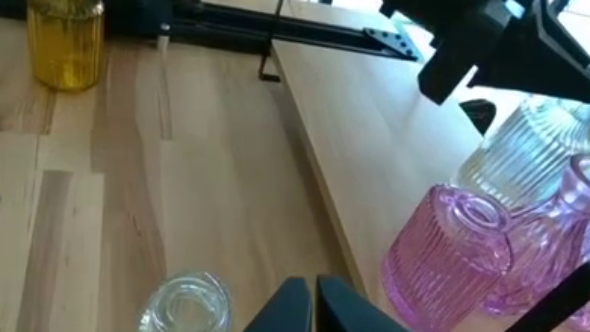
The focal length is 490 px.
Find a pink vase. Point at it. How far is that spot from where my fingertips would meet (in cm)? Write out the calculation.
Where the fingertips would meet: pixel (312, 296), depth: about 10.9 cm
Pink vase: pixel (445, 264), depth: about 26.8 cm
Forward = object depth - fingertip depth = 26.8 - 10.9 = 15.9 cm
Right of the fingertips: about 8.8 cm
Down from the fingertips: about 1.0 cm
Distance = sqrt(forward^2 + right^2 + down^2) = sqrt(15.9^2 + 8.8^2 + 1.0^2) = 18.2 cm
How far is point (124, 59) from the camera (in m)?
0.501
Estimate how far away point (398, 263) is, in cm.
31.1
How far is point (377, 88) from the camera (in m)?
0.507
